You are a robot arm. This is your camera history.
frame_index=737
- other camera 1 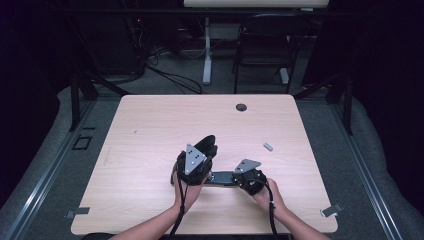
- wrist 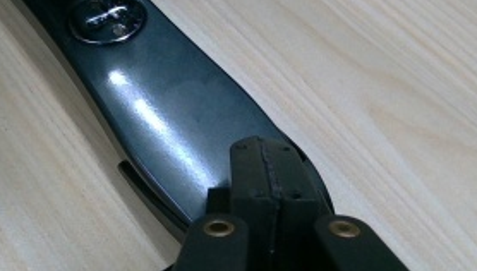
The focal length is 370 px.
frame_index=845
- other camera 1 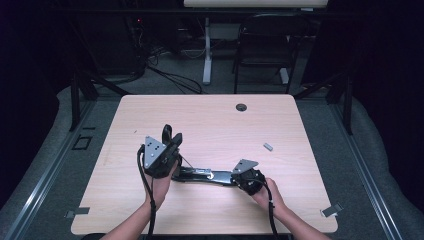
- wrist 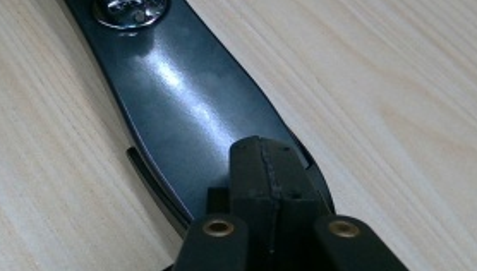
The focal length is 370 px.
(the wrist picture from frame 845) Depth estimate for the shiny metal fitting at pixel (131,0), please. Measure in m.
Its depth is about 0.131 metres.
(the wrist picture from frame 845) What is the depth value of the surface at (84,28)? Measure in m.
Approximately 0.126 metres.
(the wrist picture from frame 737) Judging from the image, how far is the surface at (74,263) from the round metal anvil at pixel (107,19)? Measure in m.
I get 0.086 metres.
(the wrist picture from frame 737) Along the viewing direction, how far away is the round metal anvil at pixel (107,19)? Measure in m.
About 0.138 metres from the camera.
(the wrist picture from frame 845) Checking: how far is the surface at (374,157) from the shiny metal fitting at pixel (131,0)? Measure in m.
I get 0.106 metres.
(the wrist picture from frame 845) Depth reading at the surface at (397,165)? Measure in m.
0.144 metres, roughly.
